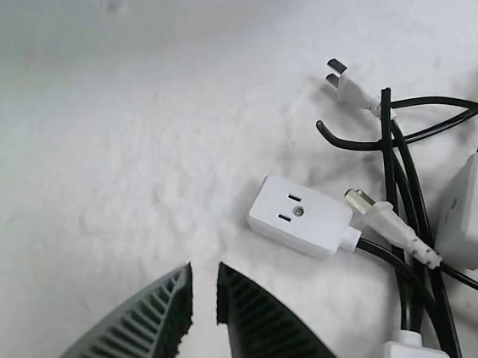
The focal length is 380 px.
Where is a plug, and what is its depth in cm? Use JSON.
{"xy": [303, 219], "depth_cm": 19.7}
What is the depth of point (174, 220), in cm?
23.4
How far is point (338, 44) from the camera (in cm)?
26.2
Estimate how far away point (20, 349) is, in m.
0.220
